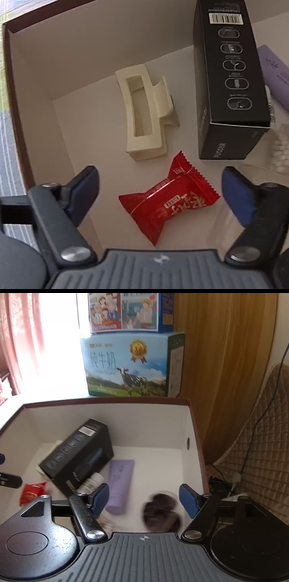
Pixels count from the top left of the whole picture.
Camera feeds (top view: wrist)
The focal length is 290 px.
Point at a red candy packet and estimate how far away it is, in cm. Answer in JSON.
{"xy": [171, 204], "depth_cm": 21.3}
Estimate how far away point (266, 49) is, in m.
0.308
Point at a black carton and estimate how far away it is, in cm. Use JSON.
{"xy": [225, 76], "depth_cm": 20.7}
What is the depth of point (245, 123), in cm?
19.0
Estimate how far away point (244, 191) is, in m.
0.098
